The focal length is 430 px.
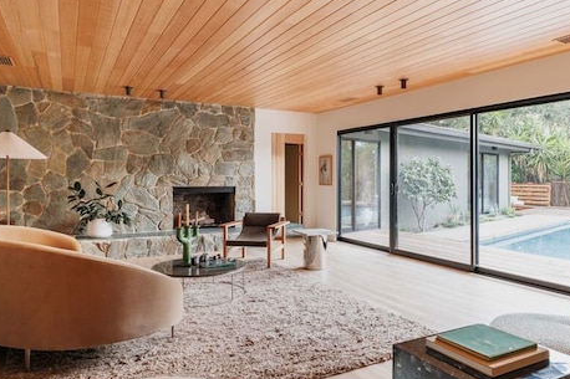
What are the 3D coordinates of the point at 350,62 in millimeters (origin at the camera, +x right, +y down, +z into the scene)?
(688, -1324, 4467)

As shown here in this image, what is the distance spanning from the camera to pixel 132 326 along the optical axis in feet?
9.33

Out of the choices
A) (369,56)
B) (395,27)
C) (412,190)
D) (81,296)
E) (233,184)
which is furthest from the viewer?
(233,184)

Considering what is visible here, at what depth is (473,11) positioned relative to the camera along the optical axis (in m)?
3.01

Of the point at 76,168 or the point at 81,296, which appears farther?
the point at 76,168

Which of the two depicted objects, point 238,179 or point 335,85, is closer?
point 335,85

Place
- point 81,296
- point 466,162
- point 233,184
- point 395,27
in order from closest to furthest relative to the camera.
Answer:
point 81,296
point 395,27
point 466,162
point 233,184

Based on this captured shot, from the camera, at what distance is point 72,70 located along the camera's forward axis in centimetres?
501

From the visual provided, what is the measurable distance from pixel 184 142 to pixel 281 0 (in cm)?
447

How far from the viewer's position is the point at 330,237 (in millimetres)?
7577

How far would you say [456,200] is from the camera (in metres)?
5.40

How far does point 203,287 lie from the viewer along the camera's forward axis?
15.0 feet

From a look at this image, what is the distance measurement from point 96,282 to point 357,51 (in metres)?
2.94

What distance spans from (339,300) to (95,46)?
321 cm

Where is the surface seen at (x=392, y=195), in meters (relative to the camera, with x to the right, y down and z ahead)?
(1.60, 0.09, 6.31)

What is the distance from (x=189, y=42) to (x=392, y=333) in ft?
9.72

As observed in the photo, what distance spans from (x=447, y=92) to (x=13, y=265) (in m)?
4.78

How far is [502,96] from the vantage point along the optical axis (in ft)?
15.1

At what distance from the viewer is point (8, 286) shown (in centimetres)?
272

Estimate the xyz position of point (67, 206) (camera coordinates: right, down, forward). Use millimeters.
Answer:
(-3047, 242, 6425)

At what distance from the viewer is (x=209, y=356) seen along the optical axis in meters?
2.85

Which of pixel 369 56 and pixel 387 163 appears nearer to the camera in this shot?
pixel 369 56

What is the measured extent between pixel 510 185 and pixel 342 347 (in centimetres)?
304
